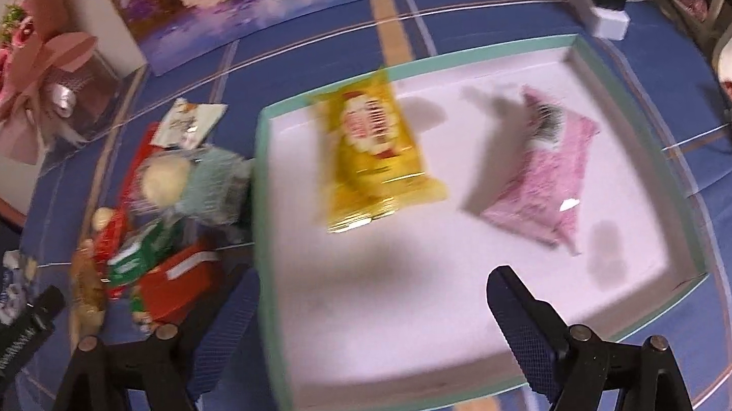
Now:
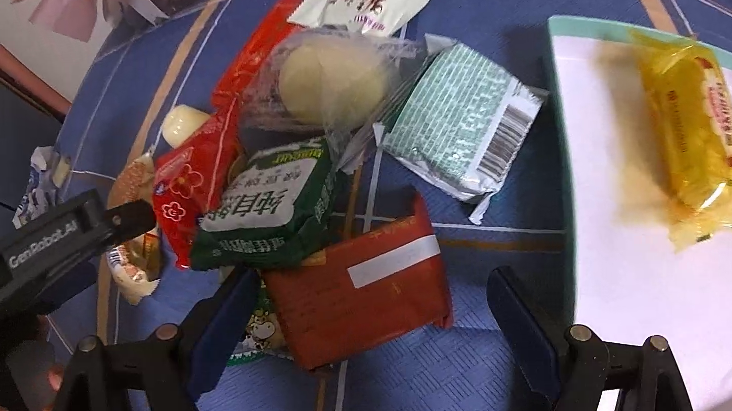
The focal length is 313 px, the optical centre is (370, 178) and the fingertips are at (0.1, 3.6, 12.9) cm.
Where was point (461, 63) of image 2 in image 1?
[211, 159]
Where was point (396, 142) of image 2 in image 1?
[183, 208]
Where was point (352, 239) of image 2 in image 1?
[165, 261]
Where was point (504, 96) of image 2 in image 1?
[230, 171]
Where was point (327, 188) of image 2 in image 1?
[161, 239]
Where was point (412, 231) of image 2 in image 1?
[191, 252]
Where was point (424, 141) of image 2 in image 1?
[193, 206]
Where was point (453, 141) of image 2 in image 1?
[204, 202]
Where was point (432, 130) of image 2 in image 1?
[196, 199]
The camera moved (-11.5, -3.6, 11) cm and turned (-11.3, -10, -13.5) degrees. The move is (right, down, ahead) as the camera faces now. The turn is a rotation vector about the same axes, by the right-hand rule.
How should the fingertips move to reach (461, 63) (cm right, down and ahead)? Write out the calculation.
Match in image 1: (211, 159)
Lens distortion: too large to triangulate
Estimated depth ~ 12.5 cm
Right of the camera ~ 3.9 cm
Down from the camera ~ -5.0 cm
From the fingertips = (right, down, depth) - fingertips = (3.9, -5.0, 12.5) - (0.1, 3.6, 12.9) = (3.8, -8.6, -0.4) cm
Would closing now pinch that exact spot? no
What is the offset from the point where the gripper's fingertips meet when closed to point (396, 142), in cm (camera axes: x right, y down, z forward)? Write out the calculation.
Match in image 1: (183, 208)
Lens distortion: too large to triangulate
Estimated depth ~ 12.4 cm
Right of the camera = (x - centre x) * depth / focal length = (396 - 370) * 12.4 / 313 = 1.0 cm
Down from the camera = (y - centre y) * depth / focal length = (142 - 178) * 12.4 / 313 = -1.4 cm
From the fingertips = (right, down, depth) - fingertips = (1.0, -1.4, 12.4) - (0.1, 3.6, 12.9) = (0.9, -5.0, -0.5) cm
Would closing now pinch that exact spot? no
